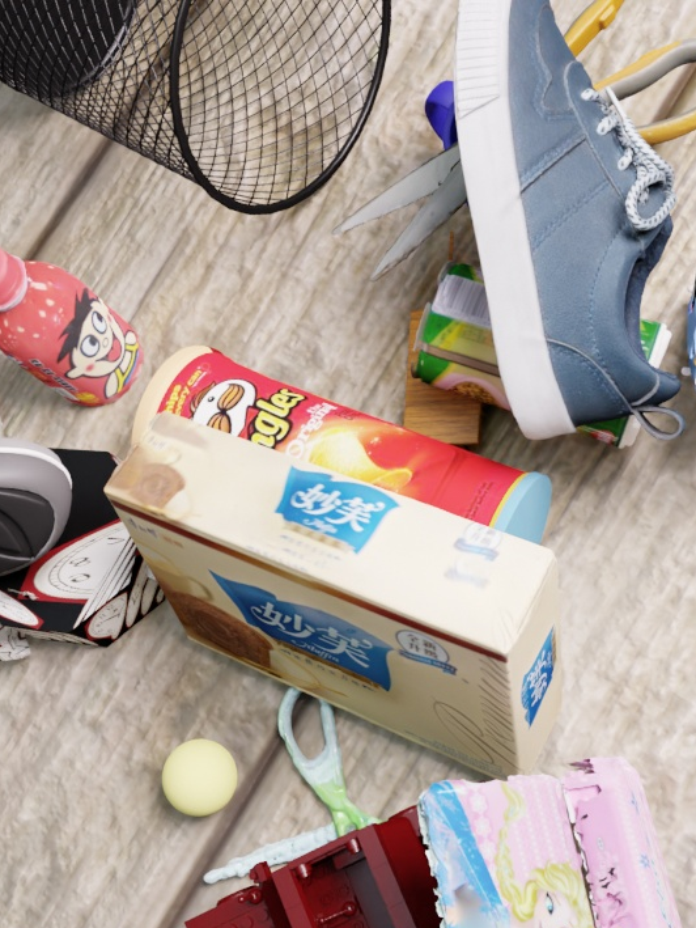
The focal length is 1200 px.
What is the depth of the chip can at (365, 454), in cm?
64.4
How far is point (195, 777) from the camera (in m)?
0.621
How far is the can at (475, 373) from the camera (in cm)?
62.7
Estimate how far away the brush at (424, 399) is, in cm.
68.4
